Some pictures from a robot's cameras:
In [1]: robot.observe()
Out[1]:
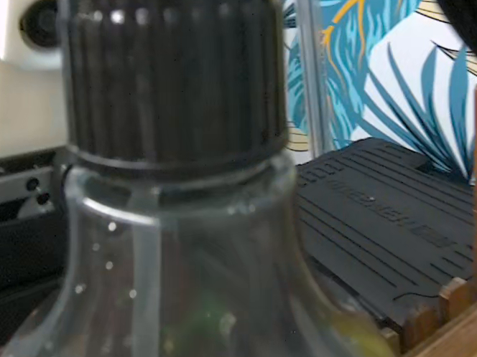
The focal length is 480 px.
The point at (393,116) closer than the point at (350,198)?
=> no
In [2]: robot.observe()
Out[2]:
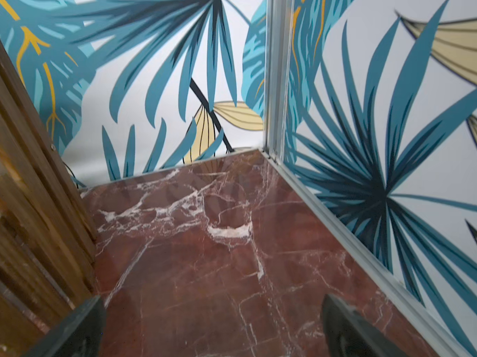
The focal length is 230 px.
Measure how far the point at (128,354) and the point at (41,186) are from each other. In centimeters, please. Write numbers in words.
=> seventeen centimetres
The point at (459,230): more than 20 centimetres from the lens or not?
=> yes
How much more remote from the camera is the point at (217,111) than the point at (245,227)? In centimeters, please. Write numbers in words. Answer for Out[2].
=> fourteen centimetres
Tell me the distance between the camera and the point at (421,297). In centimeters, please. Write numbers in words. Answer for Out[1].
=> fifty centimetres
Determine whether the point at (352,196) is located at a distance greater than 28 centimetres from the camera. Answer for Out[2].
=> yes
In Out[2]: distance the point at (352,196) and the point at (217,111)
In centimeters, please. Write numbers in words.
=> twenty-nine centimetres
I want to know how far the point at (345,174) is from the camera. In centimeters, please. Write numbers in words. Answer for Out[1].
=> seventy-four centimetres
